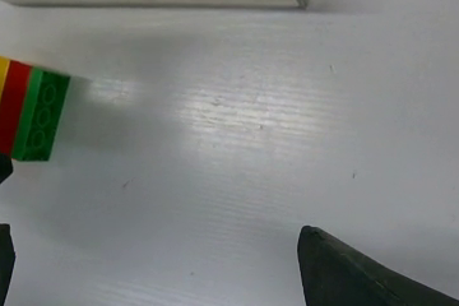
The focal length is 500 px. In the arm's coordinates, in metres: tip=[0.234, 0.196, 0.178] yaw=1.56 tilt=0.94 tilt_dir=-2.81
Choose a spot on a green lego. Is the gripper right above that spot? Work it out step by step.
Green lego: pixel (47, 86)
Going straight down, the gripper lands at: (280, 206)
Gap right in the picture ~ -0.151 m
Gap up in the picture ~ 0.077 m
Picture right, in the arm's axes = (cos(yaw), sin(yaw)) = (cos(1.56), sin(1.56)) = (0.011, 1.000)
Picture up, in the arm's axes = (-sin(yaw), cos(yaw)) = (-1.000, 0.011)
Move = gap right * picture right + gap up * picture up = -0.151 * (0.011, 1.000) + 0.077 * (-1.000, 0.011) = (-0.079, -0.150) m
Goal = tip + move = (0.234, 0.196) + (-0.079, -0.150) = (0.155, 0.046) m
Length of the move = sqrt((-0.079)**2 + (-0.150)**2) = 0.170 m
Lined up (within 0.02 m)? 0.170 >= 0.02, so no
